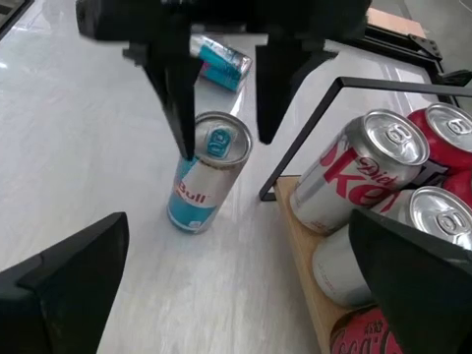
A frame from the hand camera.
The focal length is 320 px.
State the distance between the gripper fingertips and the red canned beverage at pixel x=455, y=134. I need it in mm. No need to be exact.
250

